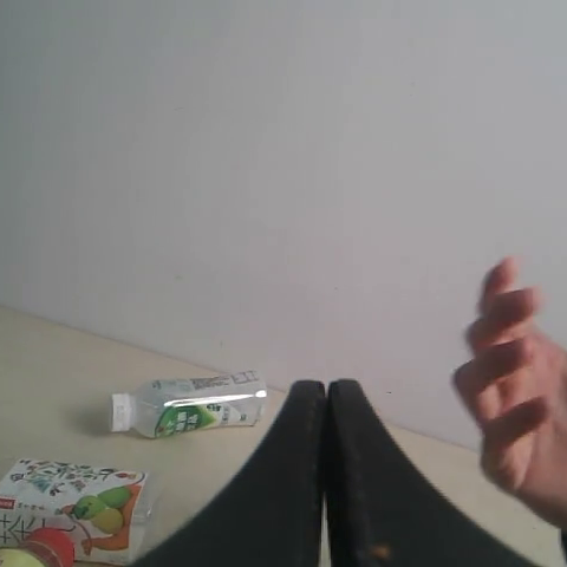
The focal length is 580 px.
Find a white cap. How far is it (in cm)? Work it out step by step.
Location: (121, 416)
Edges: (121, 393), (121, 431)
Size in pixels = 431 - 393 = 38 px
True size ~ 4.1 cm
Depth = focal length * true size / size in pixels = 580 * 4.1 / 38 = 62.6 cm
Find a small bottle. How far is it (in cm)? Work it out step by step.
Location: (165, 408)
Edges: (111, 413), (264, 398)
Size in pixels = sqrt((264 - 111)**2 + (413 - 398)**2) = 154 px
True size ~ 17.0 cm
Depth = focal length * true size / size in pixels = 580 * 17.0 / 154 = 64.0 cm
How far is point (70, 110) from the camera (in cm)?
81.2
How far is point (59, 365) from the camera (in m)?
0.78
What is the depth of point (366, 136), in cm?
68.4
